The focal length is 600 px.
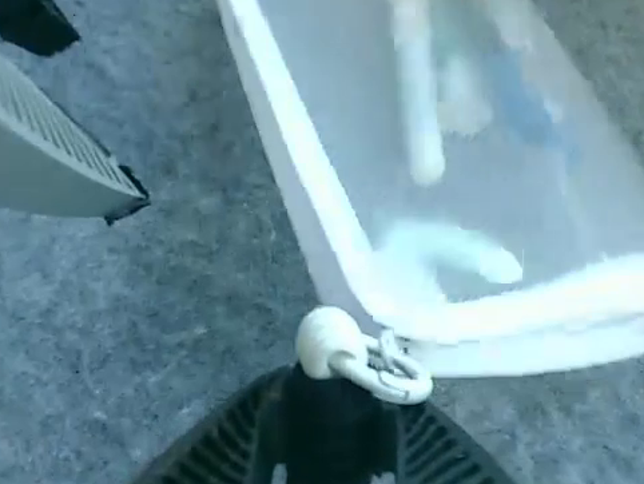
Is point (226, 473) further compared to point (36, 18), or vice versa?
point (36, 18)

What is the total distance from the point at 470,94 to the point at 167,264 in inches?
5.36

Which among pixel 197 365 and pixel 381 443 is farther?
pixel 197 365

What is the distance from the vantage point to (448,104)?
239 mm

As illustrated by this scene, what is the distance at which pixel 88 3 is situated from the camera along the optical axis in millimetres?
271

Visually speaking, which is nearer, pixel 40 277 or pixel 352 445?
pixel 352 445

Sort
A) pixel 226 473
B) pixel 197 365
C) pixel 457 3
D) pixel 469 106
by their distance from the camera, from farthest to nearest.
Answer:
pixel 457 3, pixel 469 106, pixel 197 365, pixel 226 473

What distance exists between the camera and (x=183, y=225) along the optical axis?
22.4cm

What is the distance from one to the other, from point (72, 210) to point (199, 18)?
0.168 meters

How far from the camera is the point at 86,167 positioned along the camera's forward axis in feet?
0.423

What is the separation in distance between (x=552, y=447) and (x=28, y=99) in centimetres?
17.7

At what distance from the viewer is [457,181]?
223 mm

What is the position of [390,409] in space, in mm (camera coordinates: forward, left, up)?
(111, -13, -31)

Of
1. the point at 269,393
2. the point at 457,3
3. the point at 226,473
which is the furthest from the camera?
the point at 457,3

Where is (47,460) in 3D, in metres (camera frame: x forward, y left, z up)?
(0.184, 0.082, -0.065)

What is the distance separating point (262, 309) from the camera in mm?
210

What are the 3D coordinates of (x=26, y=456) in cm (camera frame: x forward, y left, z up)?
(18.5, 8.8, -6.4)

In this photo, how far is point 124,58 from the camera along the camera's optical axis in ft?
0.846

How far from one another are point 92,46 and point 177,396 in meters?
0.152

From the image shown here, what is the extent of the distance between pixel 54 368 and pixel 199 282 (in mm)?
52

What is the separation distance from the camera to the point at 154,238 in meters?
0.220

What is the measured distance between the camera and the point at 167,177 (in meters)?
0.232

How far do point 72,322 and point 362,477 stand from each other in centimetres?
12.9
